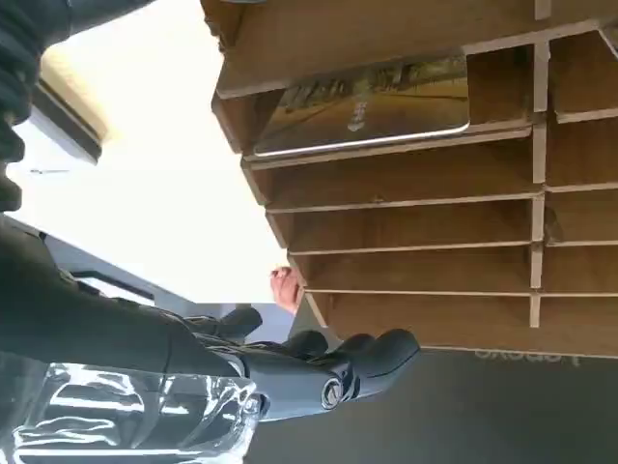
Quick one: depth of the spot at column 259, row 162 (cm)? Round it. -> 16 cm
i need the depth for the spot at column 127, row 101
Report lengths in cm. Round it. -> 28 cm
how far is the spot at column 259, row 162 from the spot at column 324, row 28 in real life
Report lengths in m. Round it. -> 0.05 m
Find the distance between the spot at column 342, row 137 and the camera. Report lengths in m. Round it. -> 0.10 m
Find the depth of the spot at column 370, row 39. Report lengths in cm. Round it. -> 13 cm
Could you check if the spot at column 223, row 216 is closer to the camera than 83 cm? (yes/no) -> Yes
